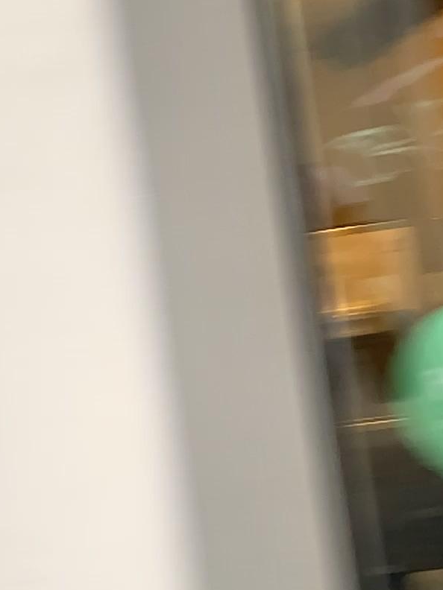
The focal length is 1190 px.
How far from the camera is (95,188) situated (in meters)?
1.51

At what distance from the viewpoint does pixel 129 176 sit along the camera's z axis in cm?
150

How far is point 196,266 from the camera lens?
1490 millimetres

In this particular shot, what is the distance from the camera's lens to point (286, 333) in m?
1.62

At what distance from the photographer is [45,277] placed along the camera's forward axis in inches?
60.0

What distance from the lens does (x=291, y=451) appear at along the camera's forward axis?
5.06 ft

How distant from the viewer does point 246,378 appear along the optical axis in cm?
151
